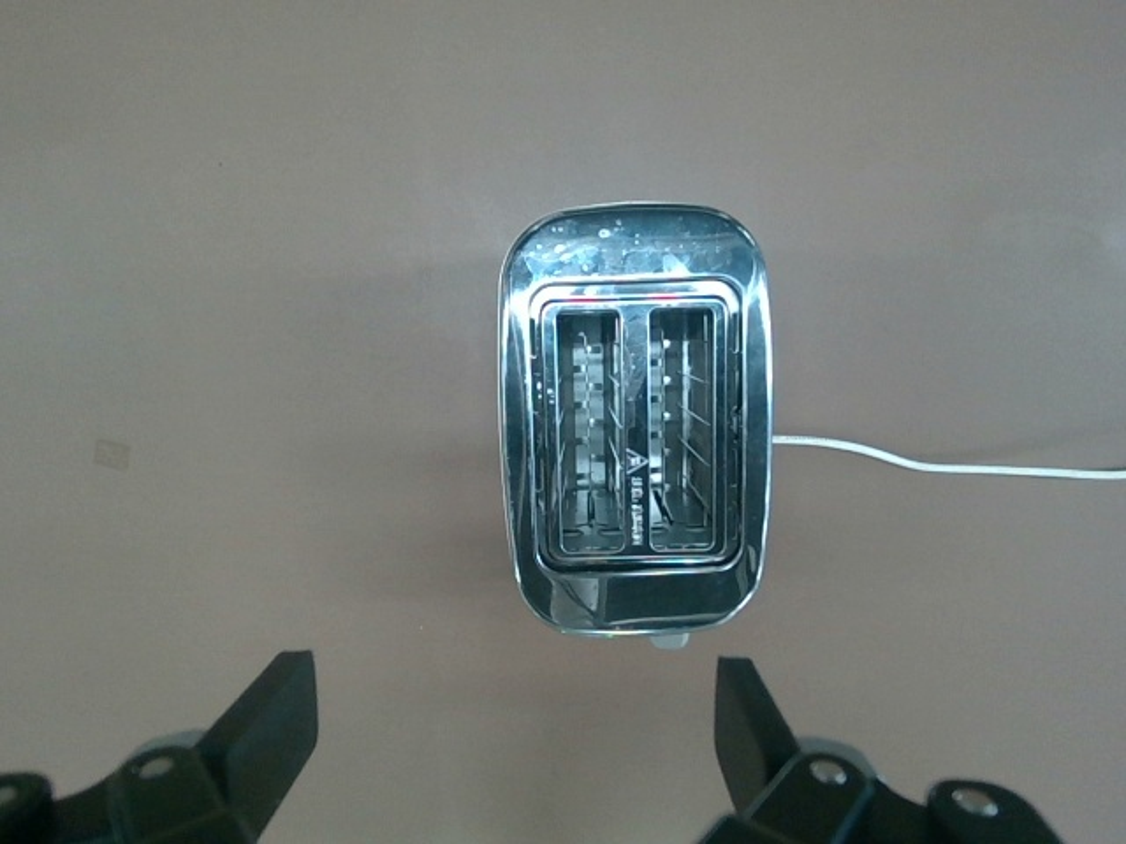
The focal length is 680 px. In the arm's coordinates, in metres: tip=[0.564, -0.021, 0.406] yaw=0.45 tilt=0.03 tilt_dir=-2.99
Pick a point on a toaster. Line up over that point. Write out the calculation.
Toaster: at (634, 440)
Where the gripper would land: (555, 484)
Error right in the image ≈ 0.046 m
Error up in the image ≈ 0.026 m
Image right, in the arm's axes = (cos(yaw), sin(yaw)) = (cos(0.45), sin(0.45)) = (0.900, 0.435)
Image up, in the arm's axes = (-sin(yaw), cos(yaw)) = (-0.435, 0.900)
Move = error right · image right + error up · image up = 0.046 · (0.900, 0.435) + 0.026 · (-0.435, 0.900) = (0.030, 0.043) m
New position = tip + move = (0.564, -0.021) + (0.030, 0.043) = (0.594, 0.022) m
Length of the move = √(0.030² + 0.043²) = 0.052 m
Lined up to begin with (within 0.02 m)? 0.052 ≥ 0.02, so no
